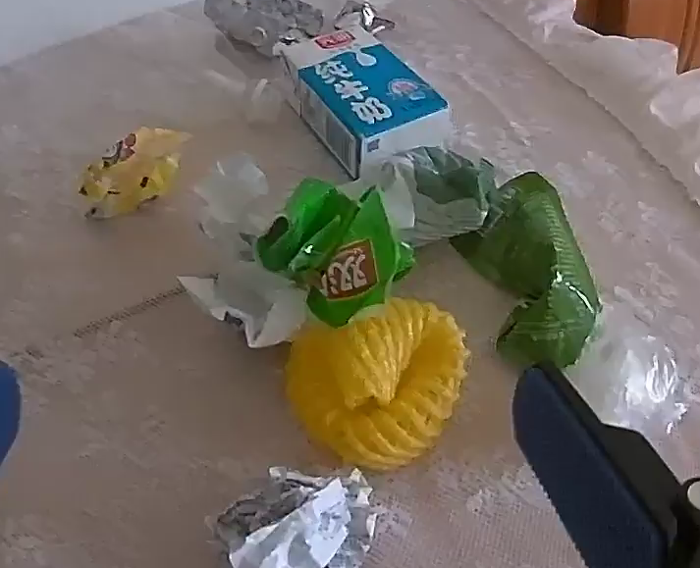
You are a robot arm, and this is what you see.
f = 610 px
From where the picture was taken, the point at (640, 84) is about 40.2 cm away.
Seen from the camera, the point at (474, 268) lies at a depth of 33.3 cm.
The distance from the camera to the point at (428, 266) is 33.3 cm.
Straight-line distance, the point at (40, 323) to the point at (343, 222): 17.5 cm.
